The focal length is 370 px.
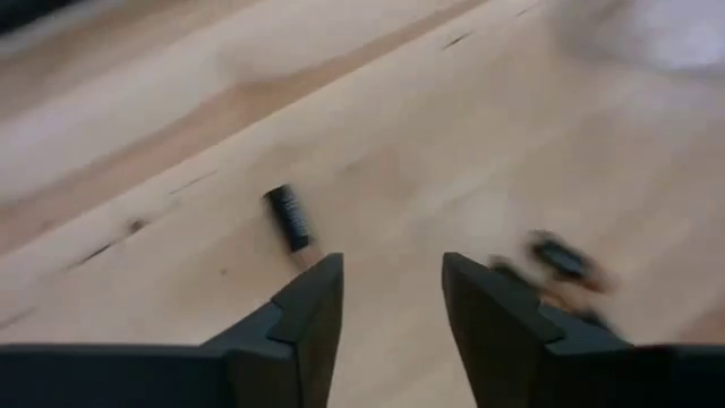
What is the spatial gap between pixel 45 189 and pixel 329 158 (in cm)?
14.6

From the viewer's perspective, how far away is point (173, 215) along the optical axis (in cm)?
19.2

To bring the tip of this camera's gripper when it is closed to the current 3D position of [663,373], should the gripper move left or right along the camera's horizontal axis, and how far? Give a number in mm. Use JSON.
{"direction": "right", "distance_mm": 22}

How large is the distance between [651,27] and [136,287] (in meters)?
0.339

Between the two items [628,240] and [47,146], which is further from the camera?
[628,240]

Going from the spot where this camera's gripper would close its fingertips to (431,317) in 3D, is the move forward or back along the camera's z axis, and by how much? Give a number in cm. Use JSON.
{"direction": "forward", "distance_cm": 9.3}

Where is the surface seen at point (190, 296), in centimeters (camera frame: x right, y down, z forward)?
(-9.1, 4.6, 19.1)

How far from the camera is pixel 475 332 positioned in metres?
0.083

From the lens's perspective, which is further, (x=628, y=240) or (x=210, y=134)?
(x=628, y=240)

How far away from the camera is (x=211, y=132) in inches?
7.73

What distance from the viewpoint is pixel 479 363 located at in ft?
0.267

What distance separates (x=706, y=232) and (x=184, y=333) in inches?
12.20

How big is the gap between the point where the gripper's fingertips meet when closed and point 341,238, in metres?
0.094

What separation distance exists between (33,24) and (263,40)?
0.384 ft

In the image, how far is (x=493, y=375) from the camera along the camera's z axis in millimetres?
75

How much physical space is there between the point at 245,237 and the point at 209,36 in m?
0.111

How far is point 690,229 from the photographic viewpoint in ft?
0.730

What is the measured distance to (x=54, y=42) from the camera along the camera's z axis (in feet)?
0.624

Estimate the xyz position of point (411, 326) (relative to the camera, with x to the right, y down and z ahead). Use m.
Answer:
(0.026, 0.065, 0.201)

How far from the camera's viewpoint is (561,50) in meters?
0.221

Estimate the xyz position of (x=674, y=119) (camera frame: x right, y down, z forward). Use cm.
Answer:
(19.3, -5.5, 22.7)

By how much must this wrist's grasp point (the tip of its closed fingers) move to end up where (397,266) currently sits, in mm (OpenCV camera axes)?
(8, 13, 93)

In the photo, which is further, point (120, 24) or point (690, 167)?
point (690, 167)

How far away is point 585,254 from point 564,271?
0.71 inches

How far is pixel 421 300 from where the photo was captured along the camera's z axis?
203 millimetres
